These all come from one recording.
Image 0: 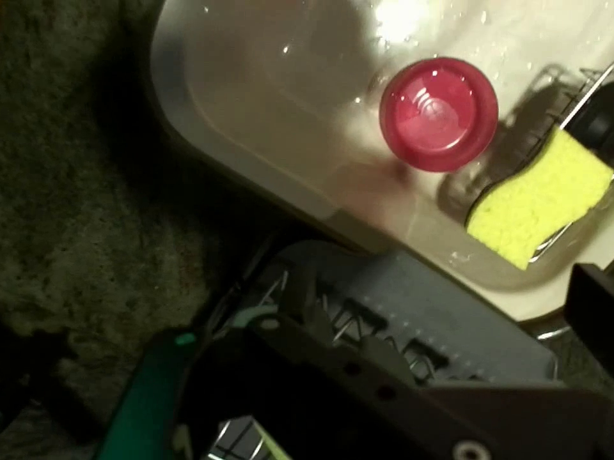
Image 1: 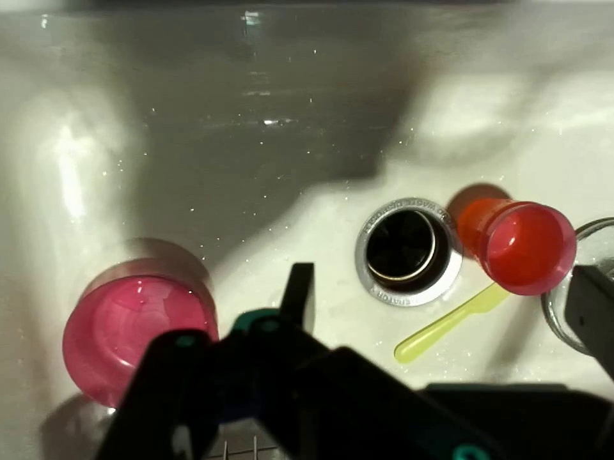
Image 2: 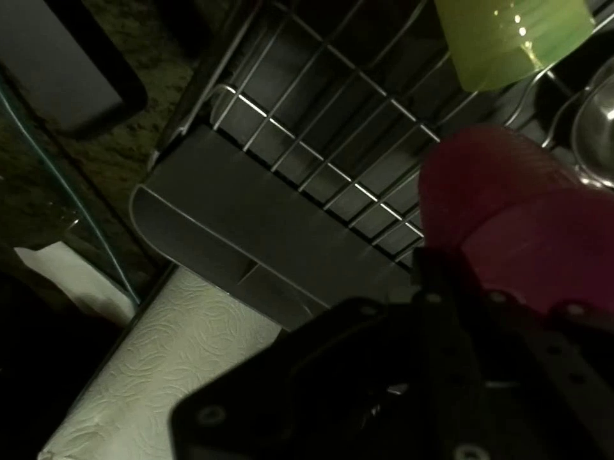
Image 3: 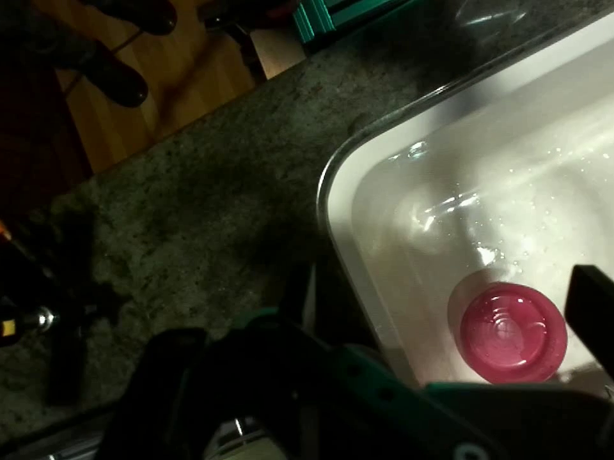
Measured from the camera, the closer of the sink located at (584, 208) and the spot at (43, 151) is the sink located at (584, 208).
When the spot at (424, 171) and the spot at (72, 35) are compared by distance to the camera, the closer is the spot at (424, 171).
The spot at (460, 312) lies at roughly 0.575 meters from the camera.
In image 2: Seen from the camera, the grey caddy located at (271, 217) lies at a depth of 0.398 meters.
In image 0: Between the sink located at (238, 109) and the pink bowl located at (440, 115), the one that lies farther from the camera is the pink bowl.
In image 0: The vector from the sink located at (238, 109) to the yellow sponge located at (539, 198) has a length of 0.278 meters.
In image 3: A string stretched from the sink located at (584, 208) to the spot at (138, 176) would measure 0.514 meters.
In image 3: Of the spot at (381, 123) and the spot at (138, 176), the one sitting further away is the spot at (138, 176).
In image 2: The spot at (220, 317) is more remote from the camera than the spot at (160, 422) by 0.077 meters.
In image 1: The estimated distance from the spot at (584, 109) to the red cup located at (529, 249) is 0.169 meters.
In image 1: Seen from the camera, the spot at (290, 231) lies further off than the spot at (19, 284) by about 0.066 meters.
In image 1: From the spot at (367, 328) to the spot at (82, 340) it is 0.258 meters.
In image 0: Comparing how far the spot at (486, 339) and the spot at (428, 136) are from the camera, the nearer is the spot at (486, 339).
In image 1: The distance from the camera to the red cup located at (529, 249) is 0.392 meters.
